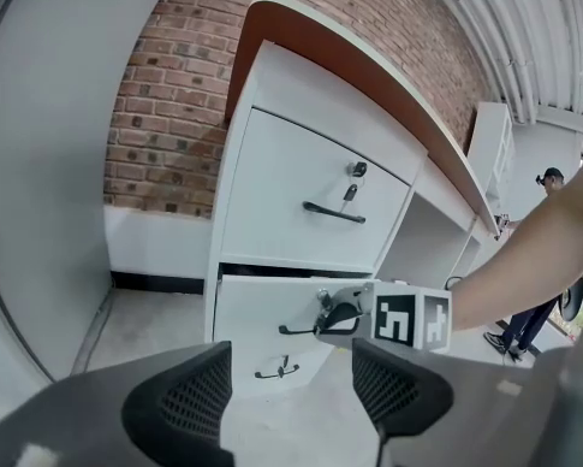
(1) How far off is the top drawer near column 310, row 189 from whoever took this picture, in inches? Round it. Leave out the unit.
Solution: 9
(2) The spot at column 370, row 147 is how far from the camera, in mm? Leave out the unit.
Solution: 246
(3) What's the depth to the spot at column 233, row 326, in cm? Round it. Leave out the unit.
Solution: 27
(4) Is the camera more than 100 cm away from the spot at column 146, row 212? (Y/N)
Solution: N.
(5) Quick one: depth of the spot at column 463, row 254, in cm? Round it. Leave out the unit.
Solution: 65
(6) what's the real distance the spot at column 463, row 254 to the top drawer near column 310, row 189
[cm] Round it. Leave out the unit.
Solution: 89
